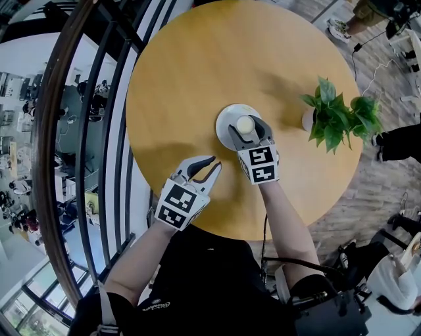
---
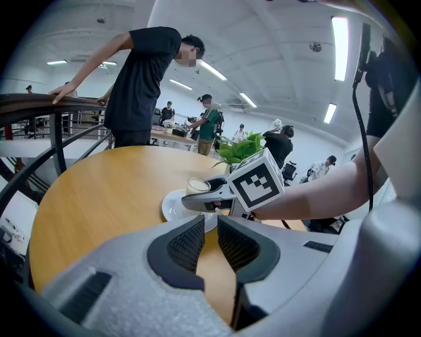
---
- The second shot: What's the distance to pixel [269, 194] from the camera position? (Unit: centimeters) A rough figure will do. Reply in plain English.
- It's roughly 12cm from the lens.
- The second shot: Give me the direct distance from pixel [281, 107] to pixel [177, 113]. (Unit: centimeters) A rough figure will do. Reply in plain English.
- 543cm
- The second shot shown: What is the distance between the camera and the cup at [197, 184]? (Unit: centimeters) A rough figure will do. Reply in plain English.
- The cup at [197, 184] sits about 23cm away.
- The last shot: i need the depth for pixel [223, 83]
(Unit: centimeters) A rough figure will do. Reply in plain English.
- Pixel [223, 83] sits about 378cm away.
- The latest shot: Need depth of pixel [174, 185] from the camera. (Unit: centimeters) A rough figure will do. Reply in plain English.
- 32cm from the camera.
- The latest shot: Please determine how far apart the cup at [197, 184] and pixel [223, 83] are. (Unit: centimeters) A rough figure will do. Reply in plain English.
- It comes to 536cm.
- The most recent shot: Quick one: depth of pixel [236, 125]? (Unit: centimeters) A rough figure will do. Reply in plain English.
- 556cm from the camera.
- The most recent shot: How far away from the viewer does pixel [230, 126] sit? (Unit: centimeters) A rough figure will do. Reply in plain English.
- Looks like 581cm.
